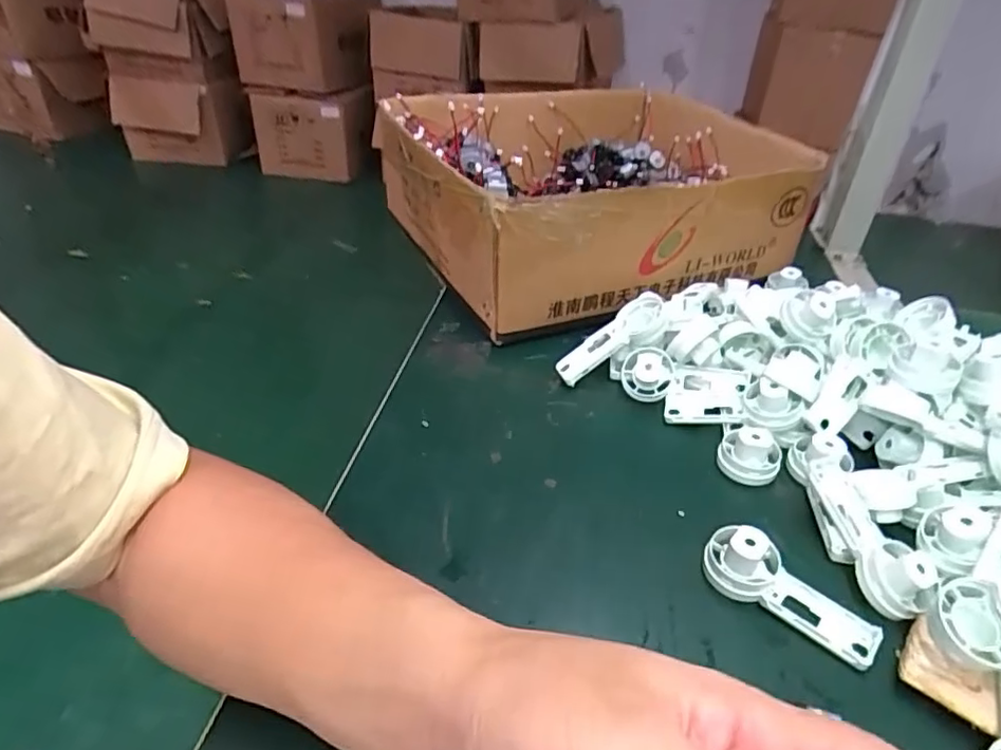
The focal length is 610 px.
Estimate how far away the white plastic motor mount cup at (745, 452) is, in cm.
40.5
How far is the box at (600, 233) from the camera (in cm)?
63.9
